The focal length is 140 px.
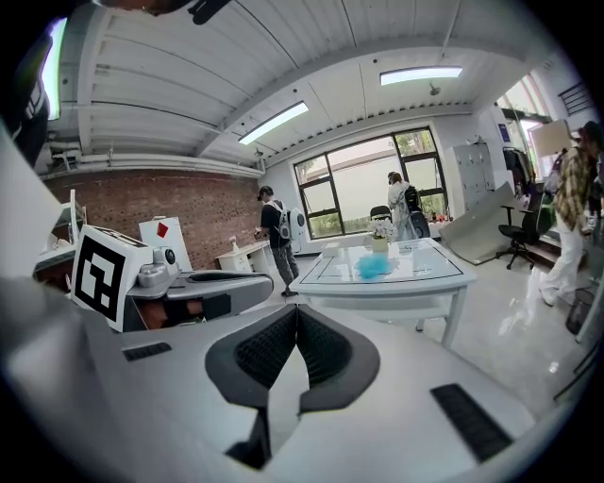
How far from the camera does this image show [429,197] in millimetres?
2551

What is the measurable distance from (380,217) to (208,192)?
145.20 inches

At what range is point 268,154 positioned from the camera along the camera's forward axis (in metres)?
3.409

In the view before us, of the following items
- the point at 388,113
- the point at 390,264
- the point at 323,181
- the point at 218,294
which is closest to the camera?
the point at 218,294

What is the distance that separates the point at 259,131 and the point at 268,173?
207.7 cm

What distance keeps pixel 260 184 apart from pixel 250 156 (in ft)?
3.083

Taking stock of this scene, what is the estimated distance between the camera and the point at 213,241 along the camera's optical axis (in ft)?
8.636

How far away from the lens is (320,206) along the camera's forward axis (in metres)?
3.732

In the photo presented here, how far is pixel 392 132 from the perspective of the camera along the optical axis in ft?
8.206

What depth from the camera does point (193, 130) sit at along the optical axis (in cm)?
169.3

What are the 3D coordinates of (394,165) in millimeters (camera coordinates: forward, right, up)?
(2749, 2212, 1615)

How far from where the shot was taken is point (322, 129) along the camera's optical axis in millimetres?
2717

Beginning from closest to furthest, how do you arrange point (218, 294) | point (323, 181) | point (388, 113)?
1. point (218, 294)
2. point (388, 113)
3. point (323, 181)

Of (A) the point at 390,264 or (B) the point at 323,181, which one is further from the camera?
(B) the point at 323,181

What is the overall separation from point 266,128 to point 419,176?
3334mm

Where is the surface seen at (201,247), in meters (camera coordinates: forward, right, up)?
(2.382, -1.816, -0.232)

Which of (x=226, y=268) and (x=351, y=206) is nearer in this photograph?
(x=226, y=268)

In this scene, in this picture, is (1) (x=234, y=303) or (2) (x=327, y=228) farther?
(2) (x=327, y=228)

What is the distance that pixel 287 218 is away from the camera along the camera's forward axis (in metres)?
2.016

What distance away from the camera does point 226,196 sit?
3.015 m

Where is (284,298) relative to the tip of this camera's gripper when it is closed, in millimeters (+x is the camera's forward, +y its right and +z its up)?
(2005, -208, -934)

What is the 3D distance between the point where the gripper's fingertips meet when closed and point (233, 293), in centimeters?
5.6

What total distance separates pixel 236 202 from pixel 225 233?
853 mm

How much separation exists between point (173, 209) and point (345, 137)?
376.9cm

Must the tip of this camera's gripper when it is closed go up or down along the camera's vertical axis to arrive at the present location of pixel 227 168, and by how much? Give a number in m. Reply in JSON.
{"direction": "up", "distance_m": 1.517}

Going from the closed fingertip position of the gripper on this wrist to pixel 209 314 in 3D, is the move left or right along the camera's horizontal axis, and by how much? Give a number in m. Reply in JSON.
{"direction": "left", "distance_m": 0.071}

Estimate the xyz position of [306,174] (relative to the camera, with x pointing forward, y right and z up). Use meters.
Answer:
(3.689, 0.214, 1.634)
